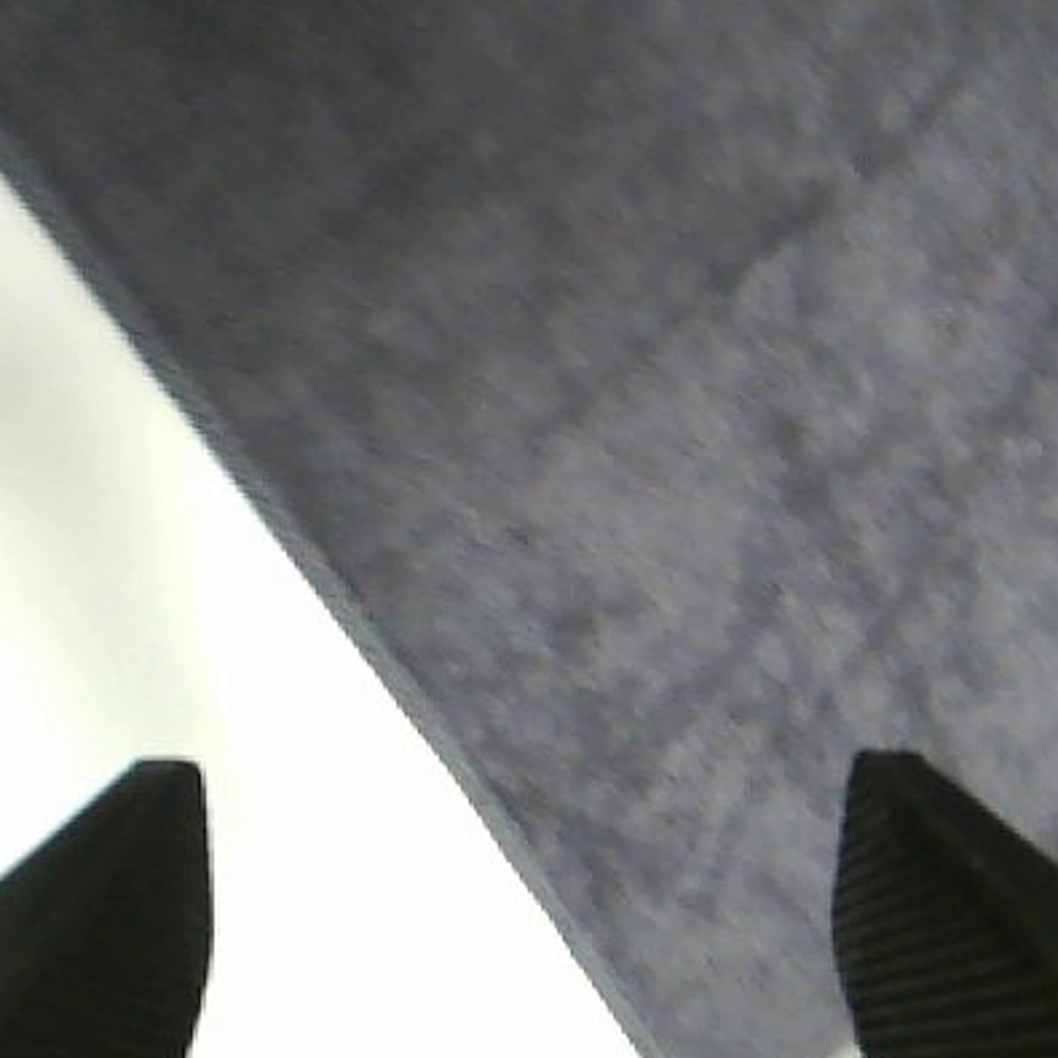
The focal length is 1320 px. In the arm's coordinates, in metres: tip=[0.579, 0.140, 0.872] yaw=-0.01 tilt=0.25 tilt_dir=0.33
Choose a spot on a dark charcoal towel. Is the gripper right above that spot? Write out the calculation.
Dark charcoal towel: pixel (762, 346)
Going straight down, the gripper lands at: (341, 468)
Offset right in the picture ≈ 0.084 m
Offset up in the picture ≈ 0.023 m
Picture right, in the arm's axes = (cos(yaw), sin(yaw)) = (cos(-0.01), sin(-0.01)) = (1.000, -0.010)
Picture up, in the arm's axes = (-sin(yaw), cos(yaw)) = (0.010, 1.000)
Move = offset right * picture right + offset up * picture up = 0.084 * (1.000, -0.010) + 0.023 * (0.010, 1.000) = (0.084, 0.022) m
Target = tip + move = (0.579, 0.140) + (0.084, 0.022) = (0.663, 0.162) m
Length of the move = sqrt(0.084^2 + 0.022^2) = 0.087 m
Lined up (within 0.02 m)? 0.087 >= 0.02, so no
